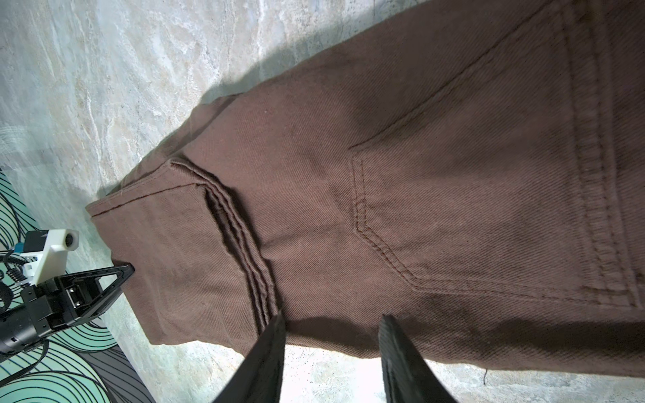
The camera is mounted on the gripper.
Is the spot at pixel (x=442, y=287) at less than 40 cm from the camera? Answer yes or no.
Yes
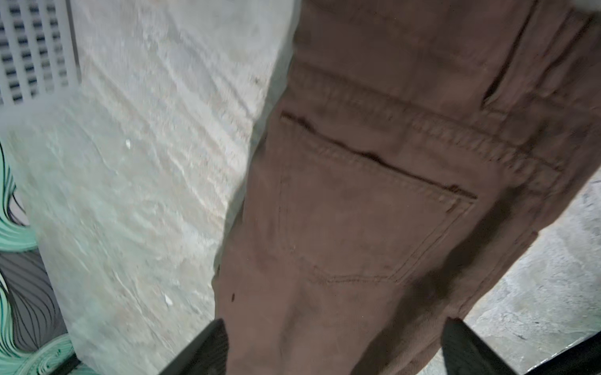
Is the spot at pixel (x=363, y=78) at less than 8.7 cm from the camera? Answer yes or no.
No
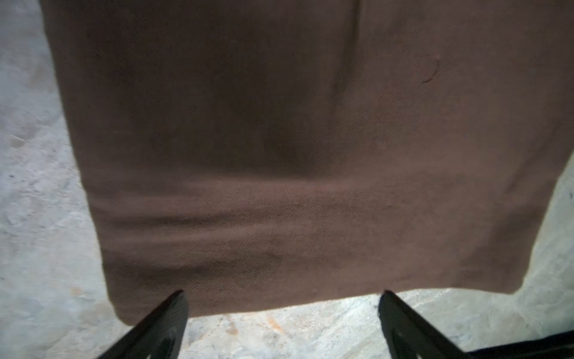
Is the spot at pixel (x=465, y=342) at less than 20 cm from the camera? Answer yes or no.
No
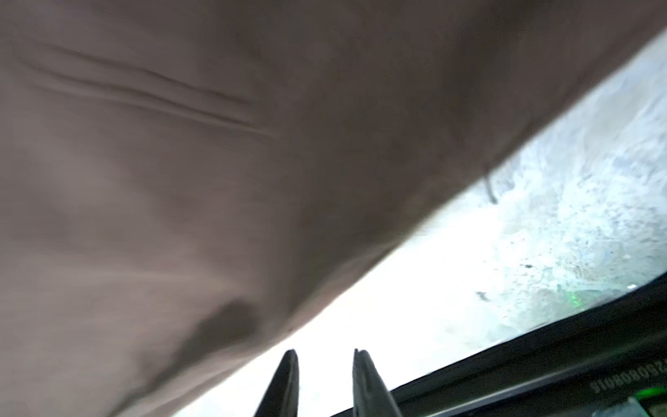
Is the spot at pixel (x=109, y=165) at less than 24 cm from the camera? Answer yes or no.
Yes
